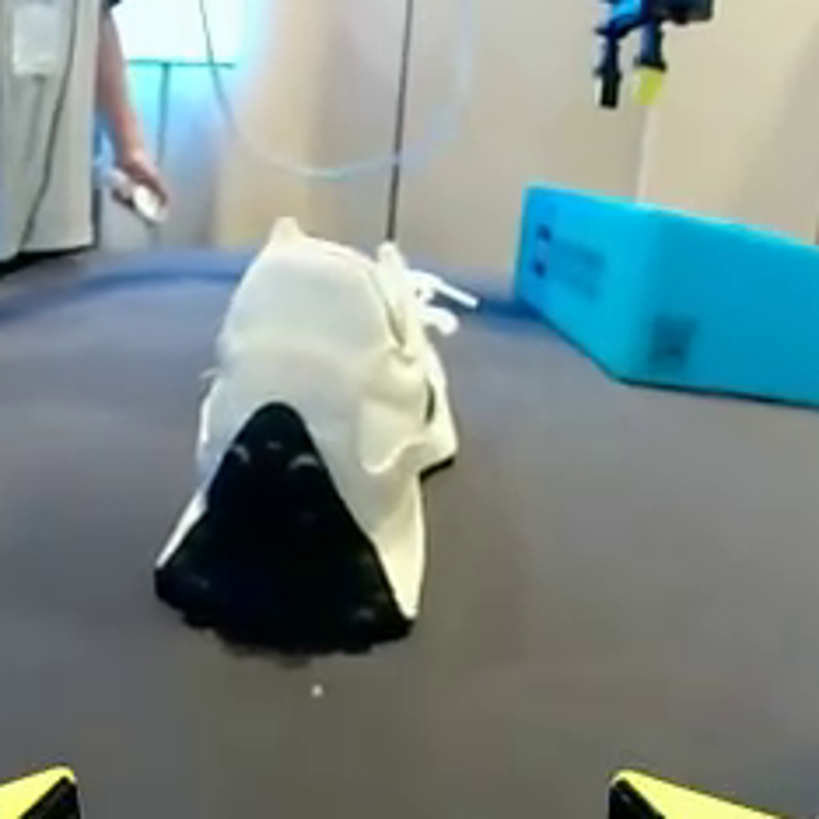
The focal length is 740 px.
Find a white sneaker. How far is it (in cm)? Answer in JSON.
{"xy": [316, 456], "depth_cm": 20.9}
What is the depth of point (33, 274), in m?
0.847
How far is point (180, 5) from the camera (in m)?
1.627
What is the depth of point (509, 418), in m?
0.454
